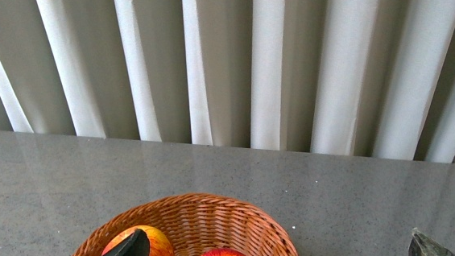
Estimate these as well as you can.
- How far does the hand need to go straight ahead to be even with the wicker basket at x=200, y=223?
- The wicker basket at x=200, y=223 is 25 centimeters ahead.
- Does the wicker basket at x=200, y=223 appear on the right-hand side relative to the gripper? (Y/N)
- N
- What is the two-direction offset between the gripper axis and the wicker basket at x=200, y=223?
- Shift 7 centimeters to the left and 20 centimeters down.
